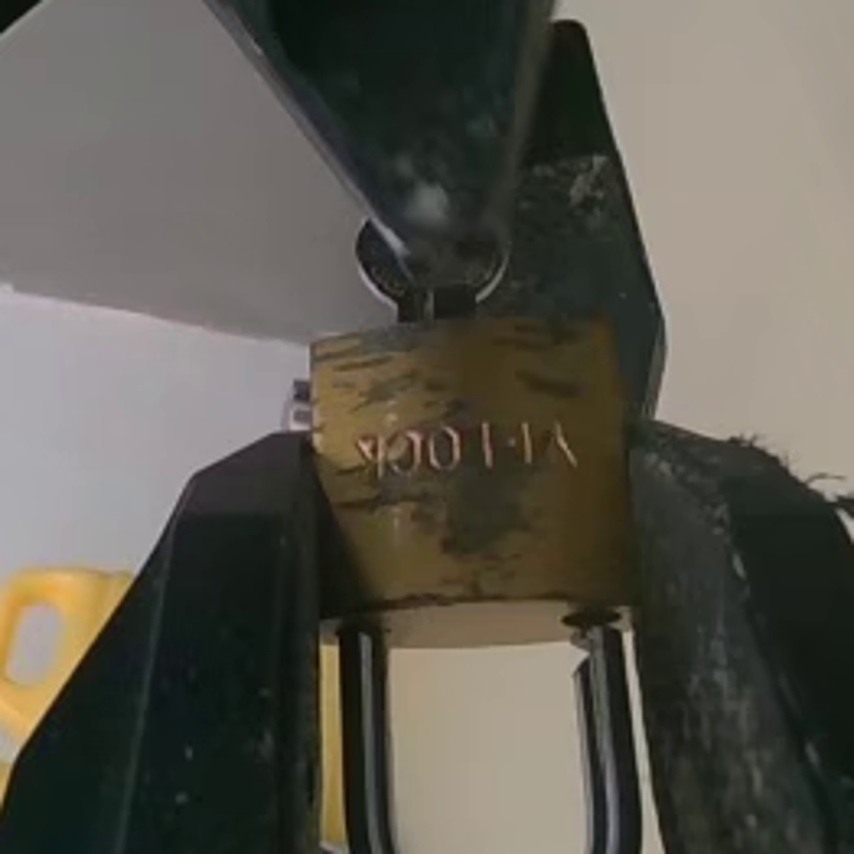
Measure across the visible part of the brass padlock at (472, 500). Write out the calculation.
Actual size ≈ 2.1 cm
Endpoints: (472, 321), (472, 601)
Size in pixels = 601 - 321 = 280 px
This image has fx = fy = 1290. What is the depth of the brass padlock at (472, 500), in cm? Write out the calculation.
Depth = focal length * actual size / size in pixels = 1290 * 2.1 / 280 = 9.7 cm
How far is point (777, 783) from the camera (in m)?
0.065
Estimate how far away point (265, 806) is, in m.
0.062
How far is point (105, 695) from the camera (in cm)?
6.9
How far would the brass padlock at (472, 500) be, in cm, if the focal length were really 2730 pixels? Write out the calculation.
Depth = focal length * actual size / size in pixels = 2730 * 2.1 / 280 = 20.5 cm
